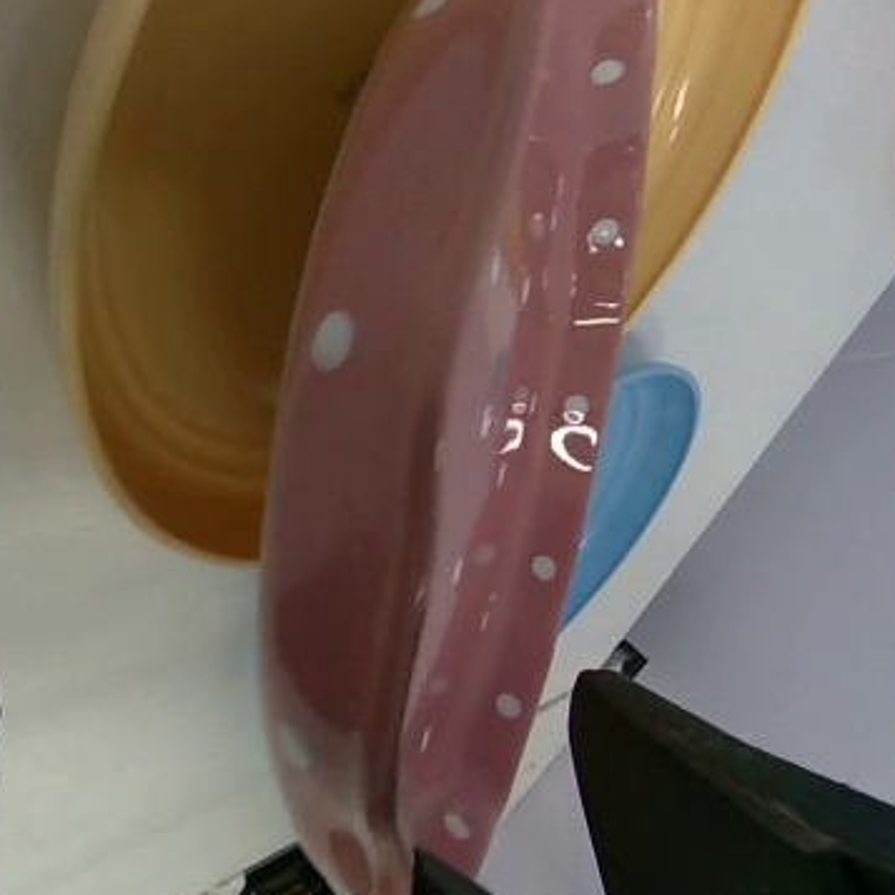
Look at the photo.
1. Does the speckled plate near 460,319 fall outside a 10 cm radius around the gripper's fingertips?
nope
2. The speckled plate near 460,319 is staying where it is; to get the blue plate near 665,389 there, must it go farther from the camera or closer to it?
closer
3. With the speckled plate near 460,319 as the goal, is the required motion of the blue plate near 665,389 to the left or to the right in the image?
left
